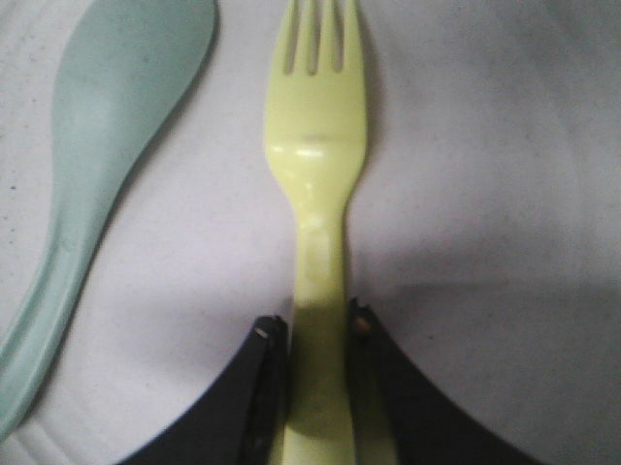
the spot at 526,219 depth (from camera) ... 5 inches
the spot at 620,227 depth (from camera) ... 4 inches
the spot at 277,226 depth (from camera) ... 5 inches
